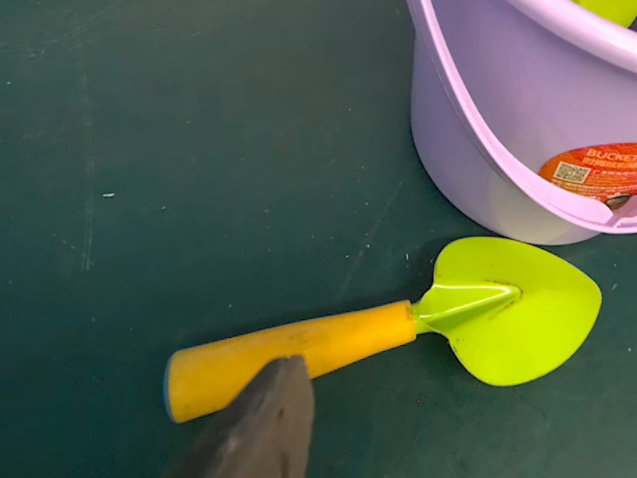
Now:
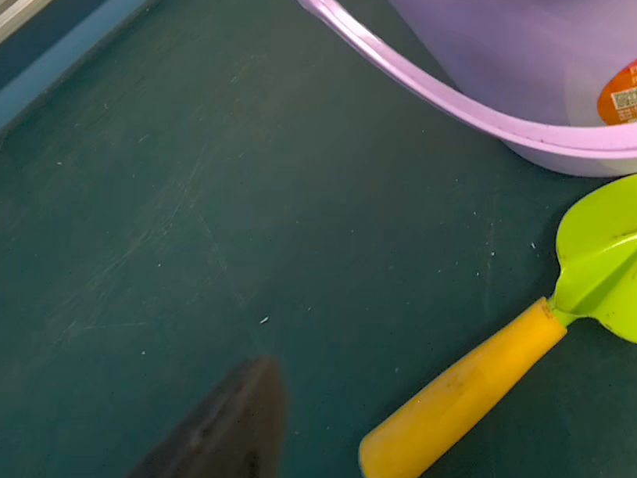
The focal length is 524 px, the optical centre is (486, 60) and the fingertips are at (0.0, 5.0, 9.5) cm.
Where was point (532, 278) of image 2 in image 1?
[396, 283]
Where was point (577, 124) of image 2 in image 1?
[528, 168]
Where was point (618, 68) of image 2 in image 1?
[582, 144]
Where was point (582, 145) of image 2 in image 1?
[530, 187]
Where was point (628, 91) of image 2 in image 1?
[573, 166]
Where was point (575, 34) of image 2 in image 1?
[556, 90]
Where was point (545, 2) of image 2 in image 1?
[550, 47]
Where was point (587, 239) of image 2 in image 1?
[461, 272]
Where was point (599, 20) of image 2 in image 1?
[580, 91]
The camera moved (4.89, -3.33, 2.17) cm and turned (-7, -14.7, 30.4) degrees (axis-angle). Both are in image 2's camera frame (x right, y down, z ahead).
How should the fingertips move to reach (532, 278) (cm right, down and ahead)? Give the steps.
Same point in image 1: (396, 283)
Lens distortion: small, but non-square pixels can throw off triangulation
Depth ≈ 25.3 cm
Right of the camera ≈ 2.3 cm
Down from the camera ≈ 9.8 cm
Offset = (right, down, depth) − fingertips = (2.3, 9.8, 25.3) − (0.0, 5.0, 9.5) = (2.3, 4.8, 15.8) cm
Between the fingers? no
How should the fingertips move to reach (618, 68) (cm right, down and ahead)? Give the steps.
Same point in image 1: (582, 144)
Lens distortion: small
With the camera's turn undone = (582, 144) rotated by (7, 14.7, -30.4) degrees = (740, -15)
Disparity in x = 740 − 618 = 122 px
Pixels from centre = 740 − 486 = 254 px
Depth = (focal length × move right − pixels from centre × move ahead) ÷ disparity = (524 × 4.89 − 254 × 2.17) ÷ 122 = (2562.36 − 551.18) ÷ 122 = 2011.18 ÷ 122 = 16.5 cm
Right of the camera = (x − centre x) × depth ÷ focal length = (618 − 486) × 16.5 ÷ 524 = 4.2 cm
Down from the camera = (y − centre y) × depth ÷ focal length = (68 − 60) × 16.5 ÷ 524 = 0.3 cm
Offset = (right, down, depth) − fingertips = (4.2, 0.3, 16.5) − (0.0, 5.0, 9.5) = (4.2, -4.7, 7.0) cm
Between the fingers? no
